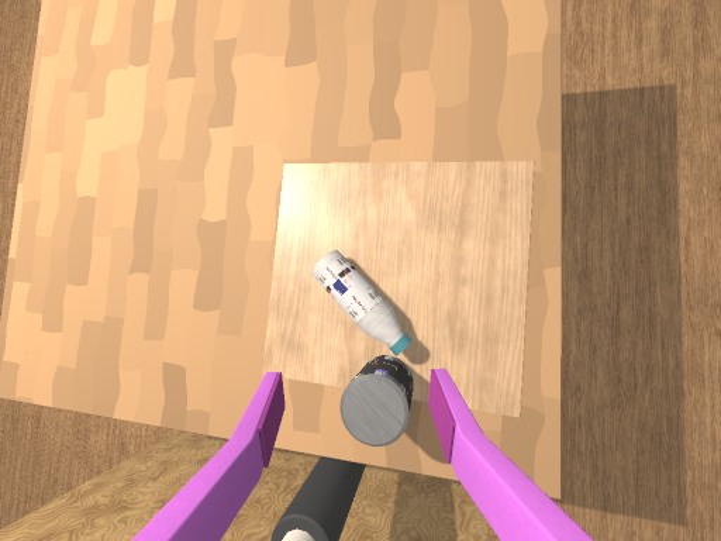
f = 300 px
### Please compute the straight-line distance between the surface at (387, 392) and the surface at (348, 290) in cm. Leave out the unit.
13

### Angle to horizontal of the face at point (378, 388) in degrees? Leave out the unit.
2

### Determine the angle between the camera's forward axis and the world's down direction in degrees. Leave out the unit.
14

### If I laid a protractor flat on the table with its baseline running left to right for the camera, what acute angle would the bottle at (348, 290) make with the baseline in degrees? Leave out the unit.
46

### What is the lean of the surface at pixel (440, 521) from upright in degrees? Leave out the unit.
0

